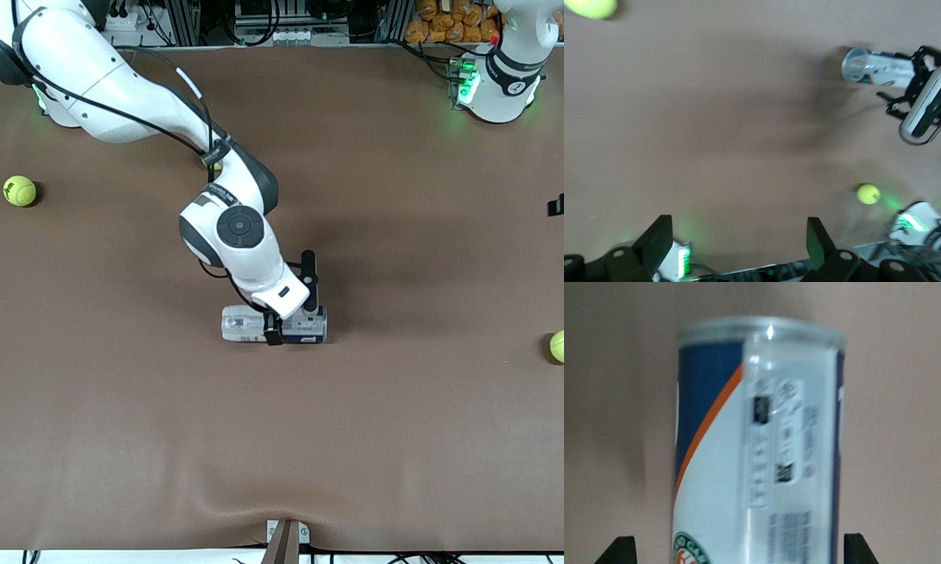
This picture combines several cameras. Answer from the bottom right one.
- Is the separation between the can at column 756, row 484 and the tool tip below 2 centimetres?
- Nope.
